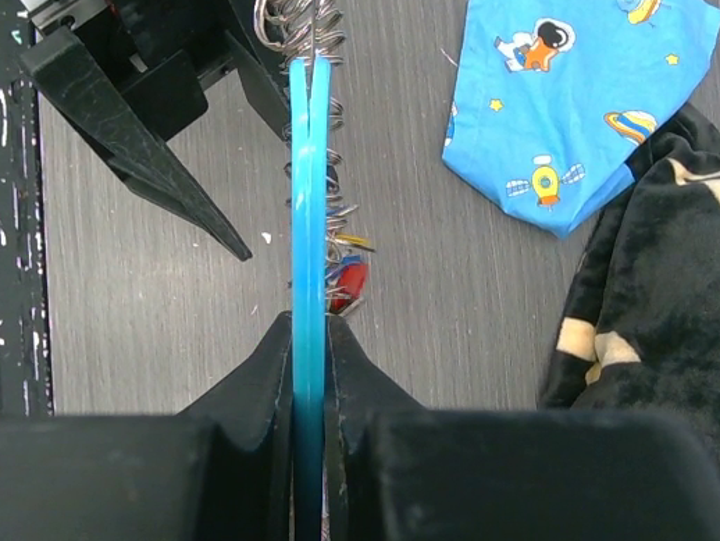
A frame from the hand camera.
How far is the spot at pixel 517,219 beyond the spot at pixel 149,433 as seen from the camera? Tell me briefly.
Answer: By about 49.0 cm.
how about the spot at pixel 528,315, is it farther than 30 cm from the camera
Answer: yes
Give the depth of the spot at pixel 457,70 relative to the camera. Answer in a sentence.
Answer: It's 51.9 cm away.
What's the depth to the spot at pixel 35,152? Tell me briefly.
Answer: About 45.0 cm from the camera.
what depth is the spot at pixel 506,317 at
Tell me briefly.
Answer: Looks like 52.1 cm.
Find the depth of the spot at pixel 506,291. Tell me briefly.
Answer: Roughly 52.2 cm from the viewpoint.
Checking: how far is the spot at pixel 528,315 from the spot at pixel 517,219? Tell me briefly.
Answer: Around 9.1 cm.
